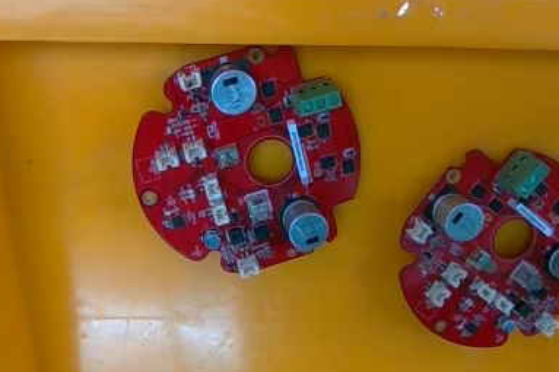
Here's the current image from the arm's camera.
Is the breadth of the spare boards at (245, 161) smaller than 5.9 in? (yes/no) yes
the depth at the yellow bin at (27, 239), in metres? 0.249 m
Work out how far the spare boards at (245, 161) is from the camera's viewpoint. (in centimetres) 22.9 cm
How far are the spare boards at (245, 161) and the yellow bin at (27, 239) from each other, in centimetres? 10.4 cm
